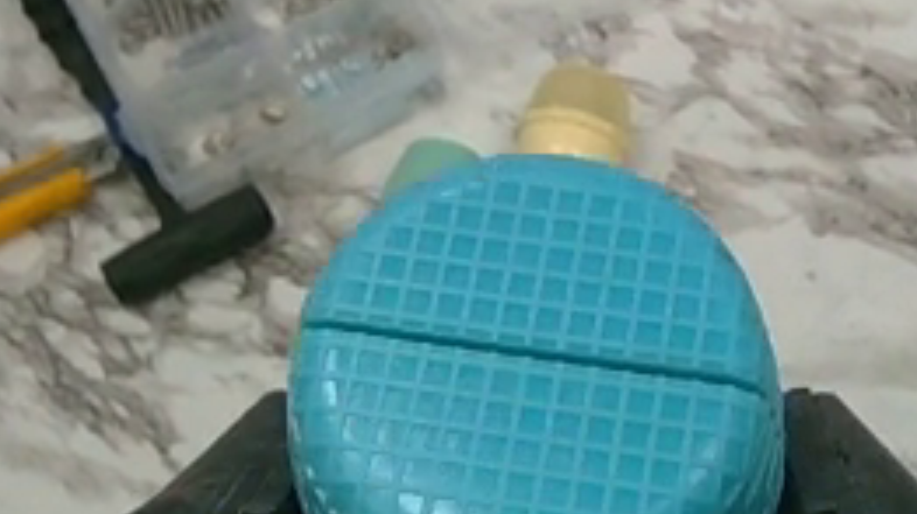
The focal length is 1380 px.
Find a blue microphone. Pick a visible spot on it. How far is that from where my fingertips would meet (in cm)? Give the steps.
Where the fingertips would meet: at (562, 427), depth ≈ 14.9 cm
Blue microphone: at (533, 375), depth ≈ 11.0 cm
Ahead = object depth − fingertip depth = 11.0 − 14.9 = -3.9 cm
Right of the fingertips ≈ -0.1 cm
Down from the fingertips ≈ -0.9 cm
Total distance = √(ahead² + right² + down²) = √((-3.9)² + (-0.1)² + (-0.9)²) = 4.0 cm
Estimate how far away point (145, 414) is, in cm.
55.7
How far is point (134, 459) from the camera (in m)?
0.55
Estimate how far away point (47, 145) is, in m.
0.62
